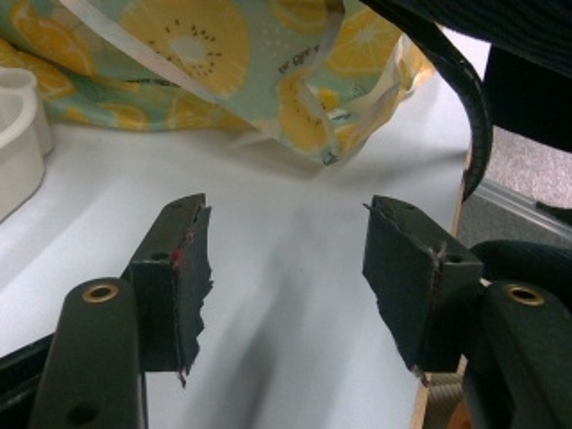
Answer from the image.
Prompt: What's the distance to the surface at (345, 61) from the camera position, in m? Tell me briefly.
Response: Estimated at 0.213m.

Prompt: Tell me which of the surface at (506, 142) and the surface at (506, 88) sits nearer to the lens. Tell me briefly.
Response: The surface at (506, 88) is nearer the lens.

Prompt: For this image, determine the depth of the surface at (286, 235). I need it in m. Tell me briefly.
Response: Maybe 0.182m.

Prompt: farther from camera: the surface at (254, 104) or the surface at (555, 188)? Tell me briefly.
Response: The surface at (555, 188) sits farther back.

